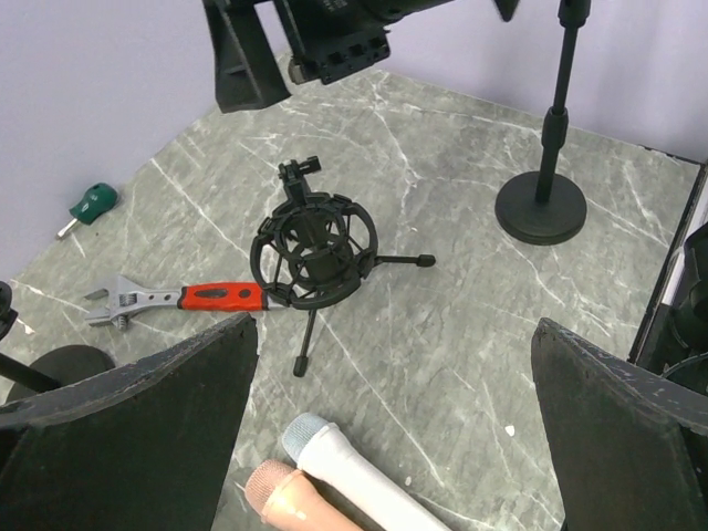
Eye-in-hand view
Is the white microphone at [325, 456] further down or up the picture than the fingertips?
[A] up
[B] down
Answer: B
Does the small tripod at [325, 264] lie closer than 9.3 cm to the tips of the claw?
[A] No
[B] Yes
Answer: A
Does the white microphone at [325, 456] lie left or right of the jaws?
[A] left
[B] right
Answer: A
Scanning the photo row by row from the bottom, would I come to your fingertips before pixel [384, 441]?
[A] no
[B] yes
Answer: A
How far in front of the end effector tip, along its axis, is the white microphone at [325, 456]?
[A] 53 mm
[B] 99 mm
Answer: A
